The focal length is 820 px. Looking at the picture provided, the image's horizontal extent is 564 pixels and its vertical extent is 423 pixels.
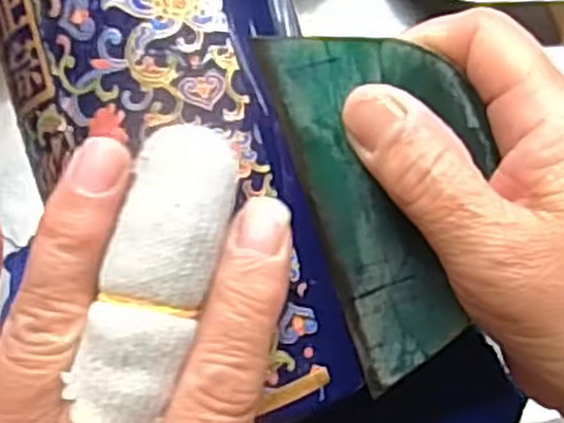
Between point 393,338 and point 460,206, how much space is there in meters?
0.045

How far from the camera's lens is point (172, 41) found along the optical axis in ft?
0.690

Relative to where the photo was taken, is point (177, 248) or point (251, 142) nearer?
point (177, 248)

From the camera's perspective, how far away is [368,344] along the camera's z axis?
22.4 centimetres

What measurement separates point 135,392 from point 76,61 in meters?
0.084

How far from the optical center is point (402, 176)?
0.207m

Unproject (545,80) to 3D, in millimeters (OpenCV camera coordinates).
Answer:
(70, -35, 211)

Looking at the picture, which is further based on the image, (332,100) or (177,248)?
(332,100)

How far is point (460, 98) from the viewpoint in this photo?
228 millimetres

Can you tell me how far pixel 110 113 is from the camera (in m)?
0.211

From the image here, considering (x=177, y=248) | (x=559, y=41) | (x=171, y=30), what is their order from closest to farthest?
(x=177, y=248)
(x=171, y=30)
(x=559, y=41)

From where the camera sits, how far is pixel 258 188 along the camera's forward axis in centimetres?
21.3

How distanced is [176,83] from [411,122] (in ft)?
0.197

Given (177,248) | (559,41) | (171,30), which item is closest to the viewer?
(177,248)

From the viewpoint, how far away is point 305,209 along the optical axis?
21.9 centimetres

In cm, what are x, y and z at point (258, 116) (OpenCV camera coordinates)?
(-0.6, -2.5, 21.6)

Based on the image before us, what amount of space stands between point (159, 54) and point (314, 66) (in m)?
0.041

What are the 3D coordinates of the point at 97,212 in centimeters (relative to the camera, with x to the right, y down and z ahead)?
(-4.2, 0.0, 19.7)

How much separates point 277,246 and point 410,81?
0.204 ft

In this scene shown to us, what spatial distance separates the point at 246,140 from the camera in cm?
21.3

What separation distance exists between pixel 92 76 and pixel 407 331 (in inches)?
4.18

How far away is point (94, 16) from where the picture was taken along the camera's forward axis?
211 millimetres

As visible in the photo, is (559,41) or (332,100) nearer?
(332,100)
